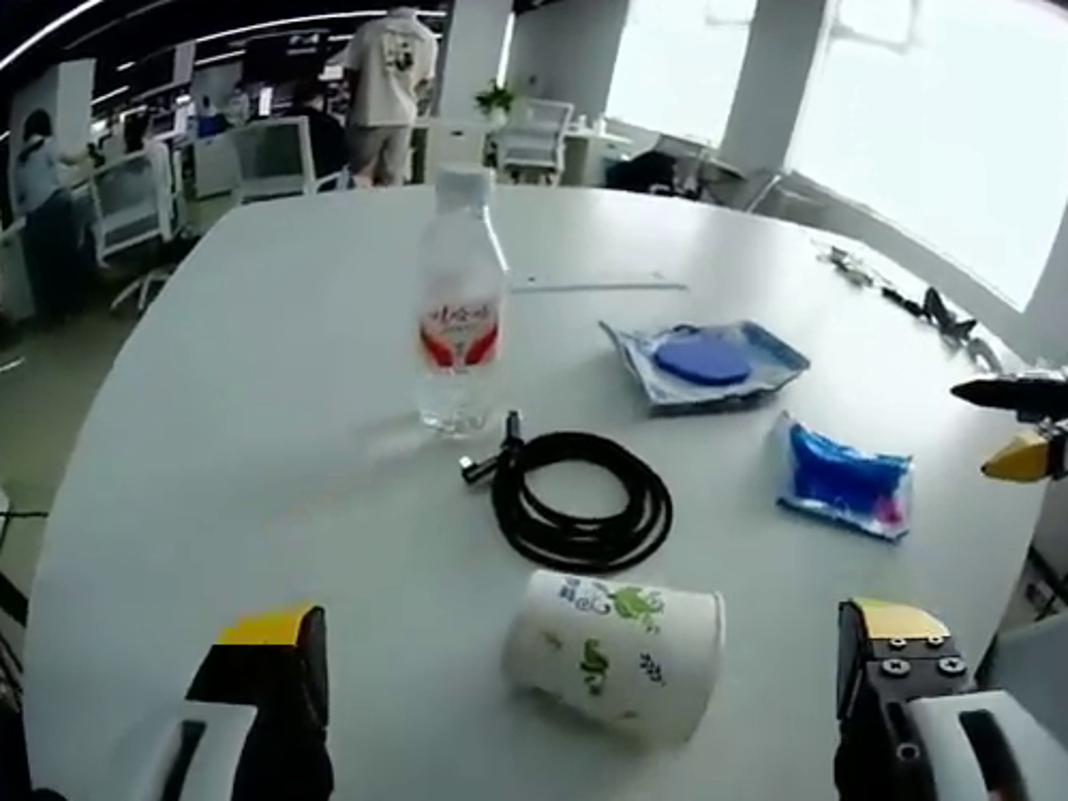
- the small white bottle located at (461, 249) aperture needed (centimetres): 4.9
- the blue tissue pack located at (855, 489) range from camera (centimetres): 31.7
